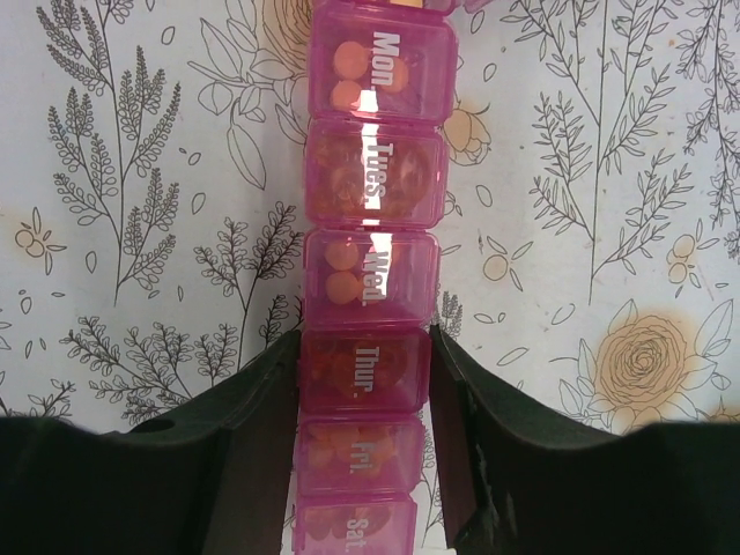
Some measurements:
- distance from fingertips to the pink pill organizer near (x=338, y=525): 5.9 cm.
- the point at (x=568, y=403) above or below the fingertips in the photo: Below.
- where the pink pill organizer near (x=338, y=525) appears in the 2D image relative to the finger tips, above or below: Below.
